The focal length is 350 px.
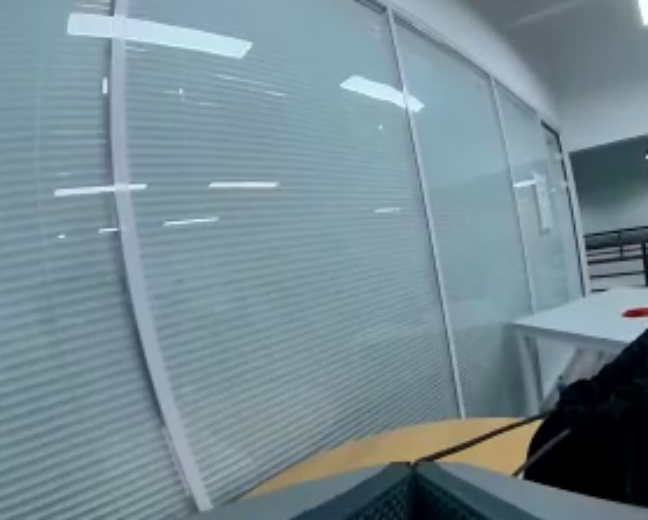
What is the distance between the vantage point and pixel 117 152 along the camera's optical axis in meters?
0.740

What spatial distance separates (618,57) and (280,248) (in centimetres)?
426.3

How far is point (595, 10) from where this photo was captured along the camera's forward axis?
2344 millimetres

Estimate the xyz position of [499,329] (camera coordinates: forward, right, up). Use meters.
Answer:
(1.734, 0.954, -0.380)

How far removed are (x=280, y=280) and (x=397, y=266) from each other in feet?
1.601

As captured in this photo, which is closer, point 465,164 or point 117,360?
point 117,360

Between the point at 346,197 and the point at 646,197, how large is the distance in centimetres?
460.0

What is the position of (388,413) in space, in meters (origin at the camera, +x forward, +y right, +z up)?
(1.120, 0.206, -0.528)

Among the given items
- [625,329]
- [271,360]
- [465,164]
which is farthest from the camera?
[465,164]

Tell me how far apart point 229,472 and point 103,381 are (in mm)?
360

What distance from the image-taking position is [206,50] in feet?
2.928

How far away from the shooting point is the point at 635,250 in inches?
130.53

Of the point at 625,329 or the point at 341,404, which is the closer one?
the point at 341,404

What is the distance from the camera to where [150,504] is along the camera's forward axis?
0.659 meters

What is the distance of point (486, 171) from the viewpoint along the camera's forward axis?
6.093 ft

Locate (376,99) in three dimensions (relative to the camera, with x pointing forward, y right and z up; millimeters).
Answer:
(1308, 185, 628)

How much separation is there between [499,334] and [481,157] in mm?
1018

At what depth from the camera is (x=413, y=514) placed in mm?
88

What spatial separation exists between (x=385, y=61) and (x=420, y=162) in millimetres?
455

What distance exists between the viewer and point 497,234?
184.9 centimetres

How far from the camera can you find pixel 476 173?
1.782 m

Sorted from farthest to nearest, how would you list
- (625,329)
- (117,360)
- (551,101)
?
(551,101) → (625,329) → (117,360)

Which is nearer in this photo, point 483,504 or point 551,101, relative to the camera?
point 483,504
